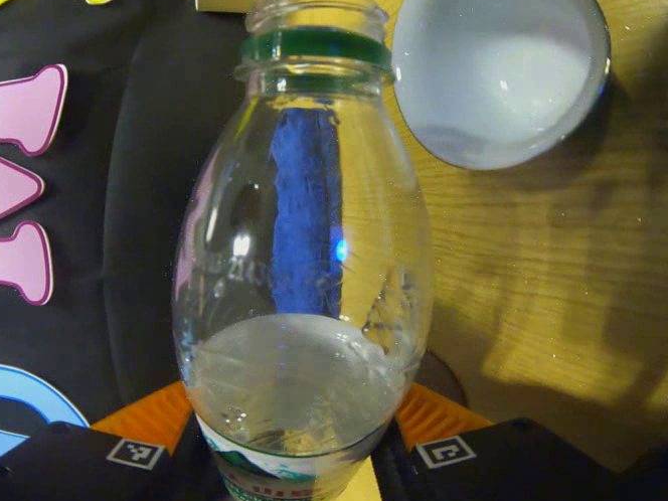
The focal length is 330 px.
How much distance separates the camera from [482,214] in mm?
142

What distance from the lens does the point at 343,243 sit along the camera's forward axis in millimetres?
64

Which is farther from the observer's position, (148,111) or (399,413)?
(148,111)

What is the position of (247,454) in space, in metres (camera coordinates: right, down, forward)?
(-0.020, 0.065, 0.071)

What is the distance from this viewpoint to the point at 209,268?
0.213ft

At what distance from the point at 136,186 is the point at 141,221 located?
0.052 meters

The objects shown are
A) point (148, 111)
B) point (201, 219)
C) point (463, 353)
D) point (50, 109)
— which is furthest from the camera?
point (148, 111)

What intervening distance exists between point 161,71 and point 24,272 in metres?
0.352

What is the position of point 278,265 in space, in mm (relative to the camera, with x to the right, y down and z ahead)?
(-11, 3, 63)

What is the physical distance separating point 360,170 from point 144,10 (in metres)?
0.497

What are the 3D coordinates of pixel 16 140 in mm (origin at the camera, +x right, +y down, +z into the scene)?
(-369, -140, 216)

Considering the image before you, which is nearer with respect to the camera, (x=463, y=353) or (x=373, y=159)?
(x=373, y=159)

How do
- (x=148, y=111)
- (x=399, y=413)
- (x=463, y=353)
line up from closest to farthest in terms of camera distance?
(x=399, y=413)
(x=463, y=353)
(x=148, y=111)

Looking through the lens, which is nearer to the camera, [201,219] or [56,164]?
[201,219]

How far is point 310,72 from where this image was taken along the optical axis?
0.059 m

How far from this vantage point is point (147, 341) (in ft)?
1.132

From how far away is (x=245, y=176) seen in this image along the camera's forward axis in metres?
0.063

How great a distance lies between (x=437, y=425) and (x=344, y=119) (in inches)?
4.09

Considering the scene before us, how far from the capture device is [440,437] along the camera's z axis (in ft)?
0.262

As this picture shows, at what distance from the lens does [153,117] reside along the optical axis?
0.337 meters

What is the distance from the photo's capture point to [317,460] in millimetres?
73

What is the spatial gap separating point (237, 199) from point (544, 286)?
122 mm

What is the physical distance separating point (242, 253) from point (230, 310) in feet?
0.049
